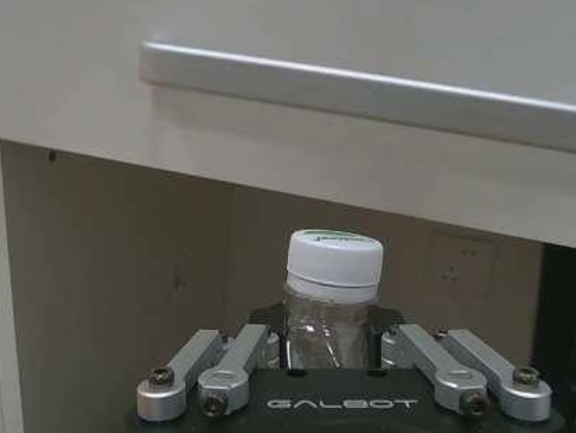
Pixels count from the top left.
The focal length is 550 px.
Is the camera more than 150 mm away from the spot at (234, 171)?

yes

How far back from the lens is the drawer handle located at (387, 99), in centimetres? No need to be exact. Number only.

24

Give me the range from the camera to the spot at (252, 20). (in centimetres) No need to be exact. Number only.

25

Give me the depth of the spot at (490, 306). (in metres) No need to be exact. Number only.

0.76

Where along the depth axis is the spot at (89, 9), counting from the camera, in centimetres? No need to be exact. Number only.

27

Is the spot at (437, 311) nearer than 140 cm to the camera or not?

yes

